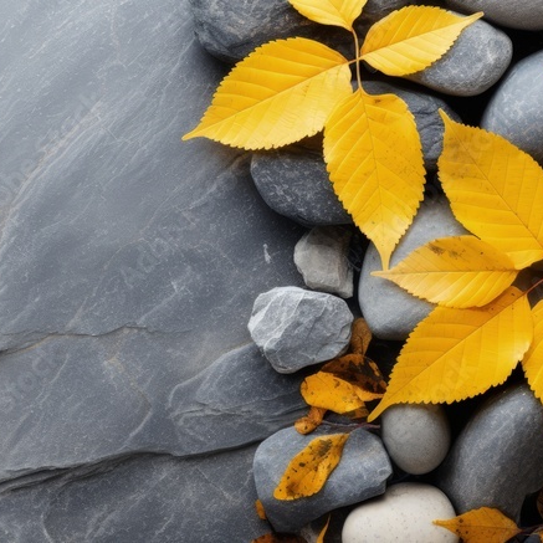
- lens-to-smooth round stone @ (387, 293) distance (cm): 59.3
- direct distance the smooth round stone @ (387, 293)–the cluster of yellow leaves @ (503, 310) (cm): 4.6
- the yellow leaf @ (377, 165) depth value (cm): 57.5
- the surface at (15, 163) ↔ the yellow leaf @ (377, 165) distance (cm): 15.0
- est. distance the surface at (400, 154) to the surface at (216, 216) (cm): 8.3
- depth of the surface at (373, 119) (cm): 57.4
